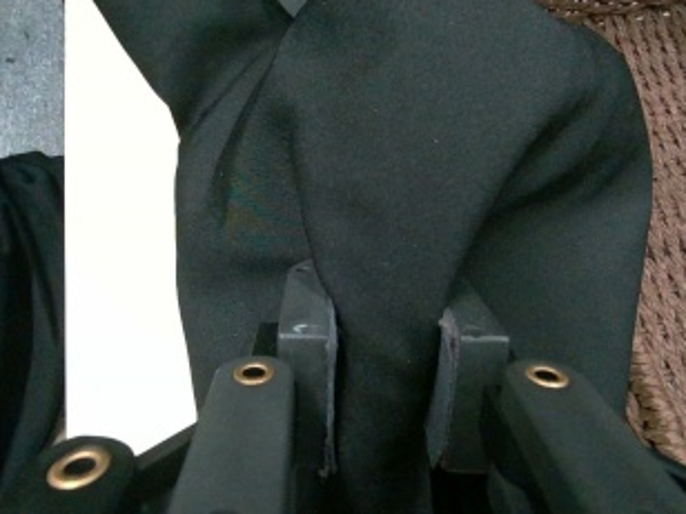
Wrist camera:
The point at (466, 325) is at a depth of 3 inches.
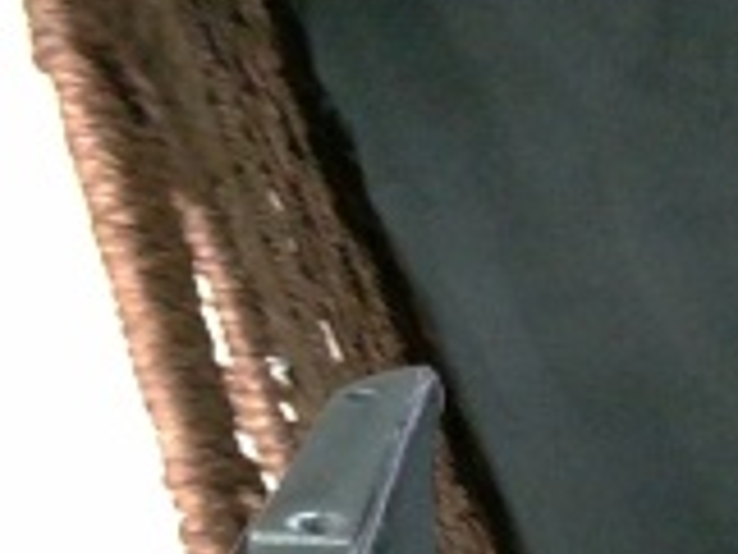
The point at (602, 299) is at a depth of 9 inches.
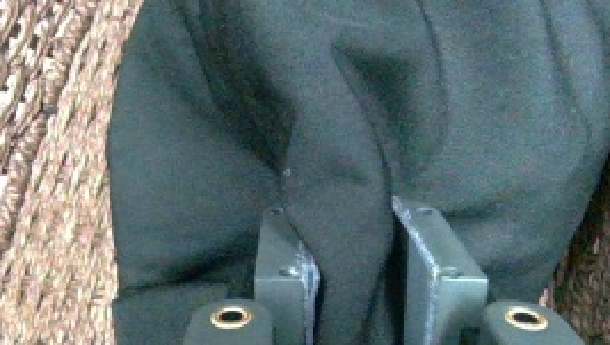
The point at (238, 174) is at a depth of 5 inches.
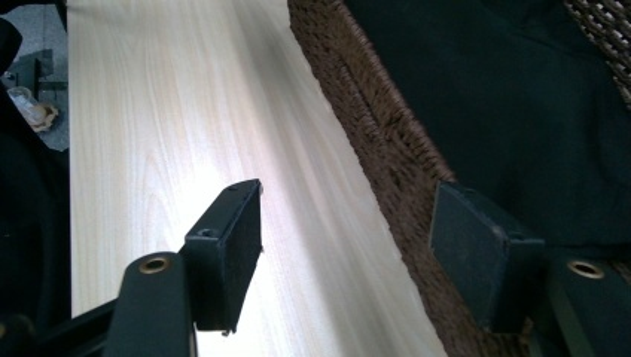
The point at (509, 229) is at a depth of 3 inches.
